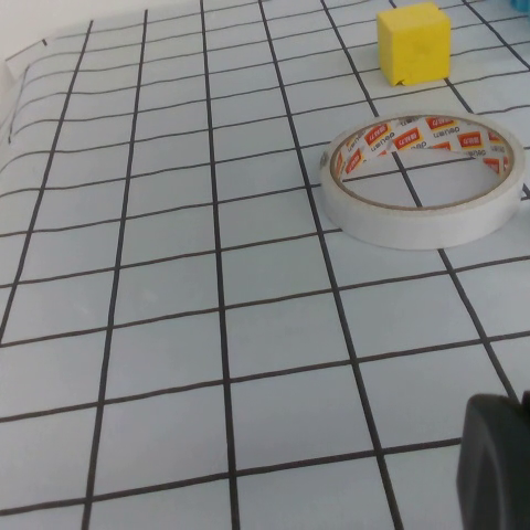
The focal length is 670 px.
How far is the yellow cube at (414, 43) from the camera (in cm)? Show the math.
True size ~ 4.3 cm
Edge pixels: (379, 43), (449, 43)
Size in the image = 449 - 379 = 70 px
Depth = focal length * true size / size in the image = 670 * 4.3 / 70 = 41.2 cm
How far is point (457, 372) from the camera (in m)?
0.247
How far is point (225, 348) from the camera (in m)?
0.274
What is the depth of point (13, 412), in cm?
26.4
